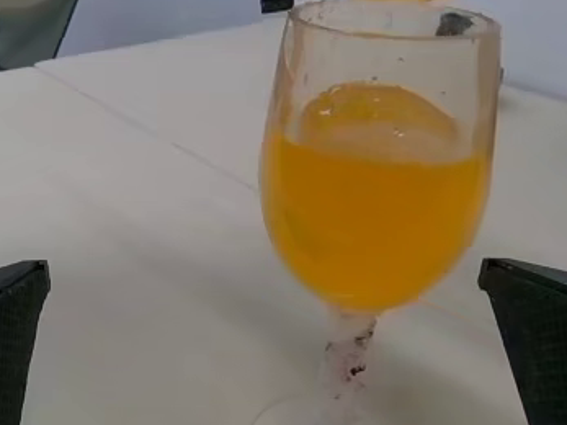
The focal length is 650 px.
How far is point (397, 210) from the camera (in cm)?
18.3
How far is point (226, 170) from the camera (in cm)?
49.1
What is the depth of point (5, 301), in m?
0.085
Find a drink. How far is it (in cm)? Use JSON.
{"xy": [375, 188], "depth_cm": 18.1}
